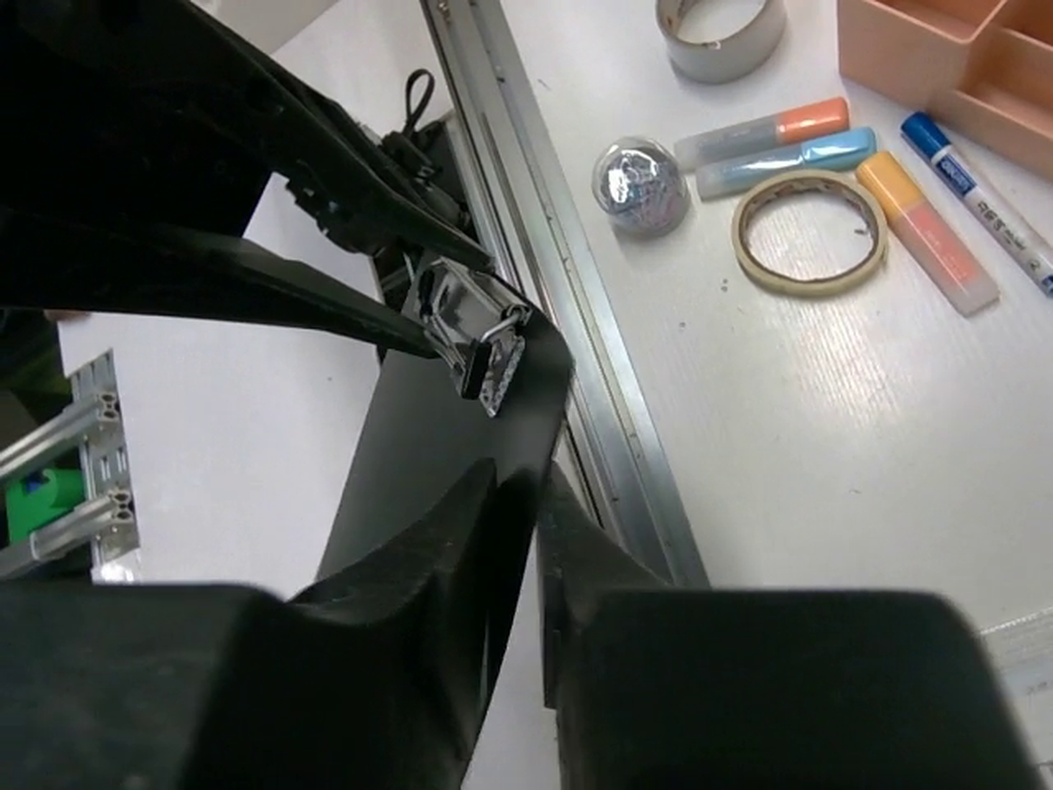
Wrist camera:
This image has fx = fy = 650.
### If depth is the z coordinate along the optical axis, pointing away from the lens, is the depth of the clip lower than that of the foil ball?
Yes.

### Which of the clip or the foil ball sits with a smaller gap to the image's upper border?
The foil ball.

